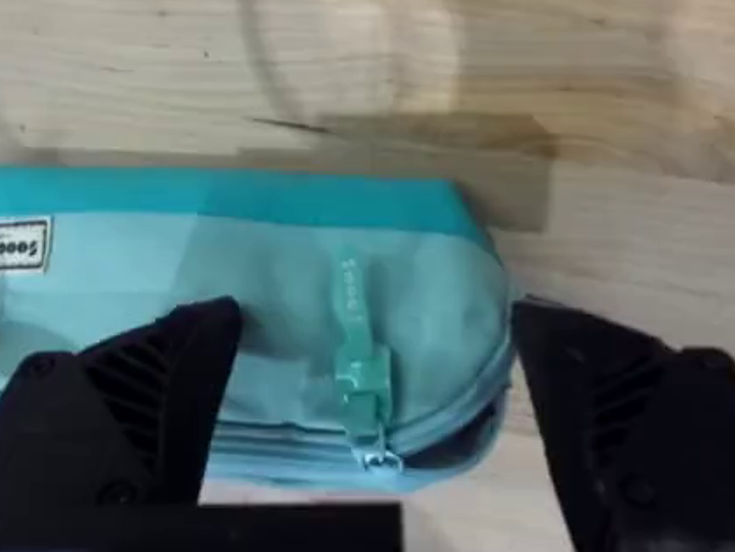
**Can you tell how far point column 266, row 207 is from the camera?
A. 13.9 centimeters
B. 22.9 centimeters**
B.

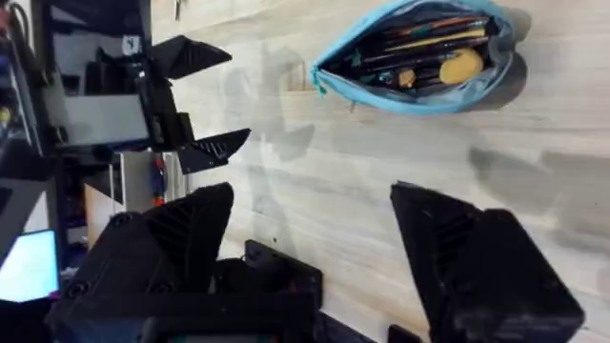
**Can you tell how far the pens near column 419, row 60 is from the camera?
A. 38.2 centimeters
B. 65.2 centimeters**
A.

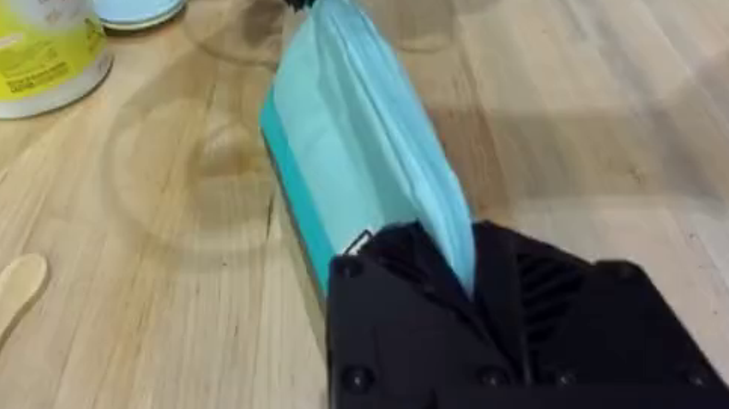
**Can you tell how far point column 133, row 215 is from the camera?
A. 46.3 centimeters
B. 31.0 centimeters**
B.

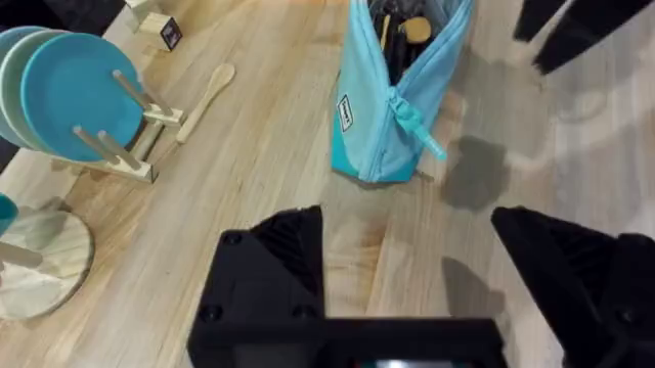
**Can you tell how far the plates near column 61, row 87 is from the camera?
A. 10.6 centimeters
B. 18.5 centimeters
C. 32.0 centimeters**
C.

